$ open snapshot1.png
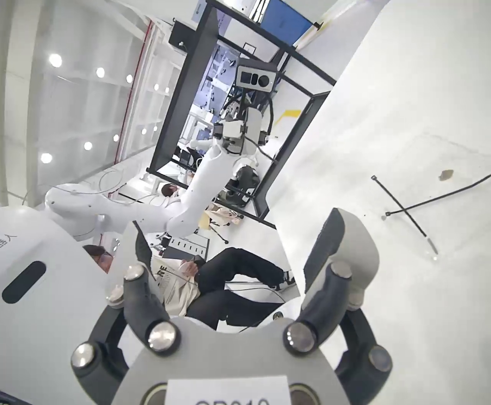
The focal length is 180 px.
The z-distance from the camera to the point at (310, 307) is seven centimetres.
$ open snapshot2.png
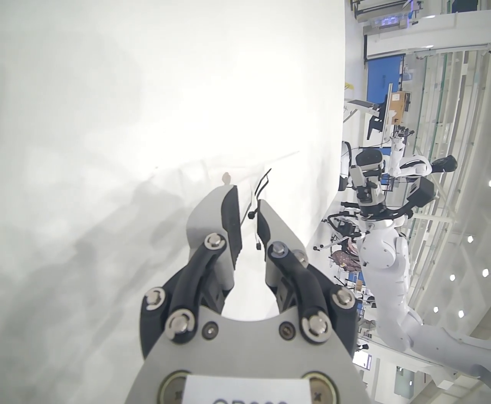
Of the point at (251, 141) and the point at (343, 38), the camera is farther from the point at (343, 38).
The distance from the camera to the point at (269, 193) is twenty-four centimetres.
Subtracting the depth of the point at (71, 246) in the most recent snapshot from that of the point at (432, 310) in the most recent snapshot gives four hundred forty centimetres.
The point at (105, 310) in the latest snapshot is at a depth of ten centimetres.
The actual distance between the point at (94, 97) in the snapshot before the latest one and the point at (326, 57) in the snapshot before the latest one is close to three hundred six centimetres.
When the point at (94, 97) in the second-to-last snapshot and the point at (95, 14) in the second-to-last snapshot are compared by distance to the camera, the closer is the point at (95, 14) in the second-to-last snapshot.
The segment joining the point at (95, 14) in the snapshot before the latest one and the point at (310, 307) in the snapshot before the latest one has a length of three hundred thirty centimetres.
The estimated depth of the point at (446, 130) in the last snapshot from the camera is three hundred ninety-seven centimetres.
